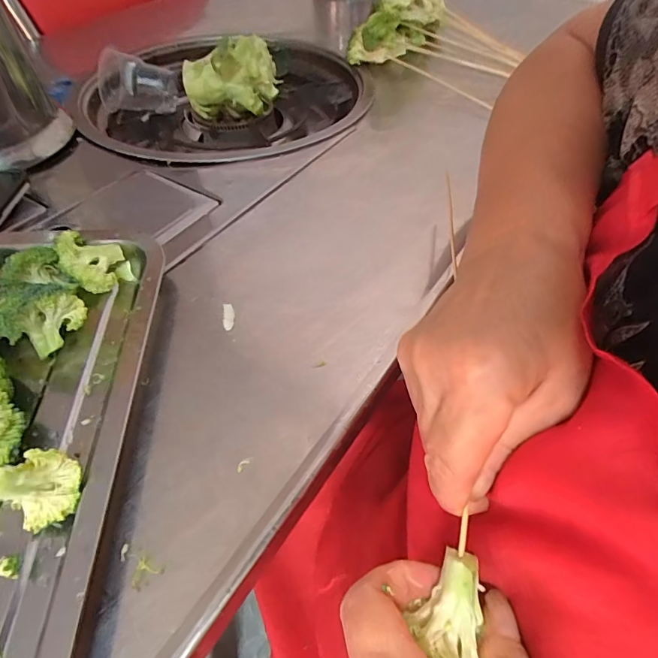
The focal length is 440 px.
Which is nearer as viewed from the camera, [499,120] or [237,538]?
[237,538]

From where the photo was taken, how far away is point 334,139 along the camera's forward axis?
428 millimetres

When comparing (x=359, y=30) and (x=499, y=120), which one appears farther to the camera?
(x=359, y=30)

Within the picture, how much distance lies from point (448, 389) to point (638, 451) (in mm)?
62

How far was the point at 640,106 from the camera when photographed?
0.202 metres

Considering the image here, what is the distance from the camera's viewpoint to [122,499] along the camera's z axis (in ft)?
0.705

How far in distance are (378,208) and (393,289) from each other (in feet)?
0.315

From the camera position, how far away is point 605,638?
4.90 inches

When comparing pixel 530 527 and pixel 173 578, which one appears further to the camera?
pixel 173 578

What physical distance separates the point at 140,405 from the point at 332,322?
0.412 feet

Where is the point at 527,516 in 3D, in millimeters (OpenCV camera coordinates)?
(72, 67, 158)

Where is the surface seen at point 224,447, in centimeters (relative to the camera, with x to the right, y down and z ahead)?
(-5.6, 6.3, 23.5)

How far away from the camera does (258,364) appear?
26.6cm

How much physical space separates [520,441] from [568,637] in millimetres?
64

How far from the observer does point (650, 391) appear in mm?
144

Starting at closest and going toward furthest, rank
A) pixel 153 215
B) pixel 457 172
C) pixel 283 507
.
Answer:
pixel 283 507
pixel 153 215
pixel 457 172

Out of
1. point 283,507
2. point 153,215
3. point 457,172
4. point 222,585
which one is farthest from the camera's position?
point 457,172

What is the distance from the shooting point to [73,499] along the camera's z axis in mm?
199

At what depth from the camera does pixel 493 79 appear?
0.500 m

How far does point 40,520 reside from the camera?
19.5 centimetres

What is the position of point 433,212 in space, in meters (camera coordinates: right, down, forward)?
(0.085, -0.096, 0.359)

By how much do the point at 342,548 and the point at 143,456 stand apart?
18.8cm

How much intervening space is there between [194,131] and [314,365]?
379mm
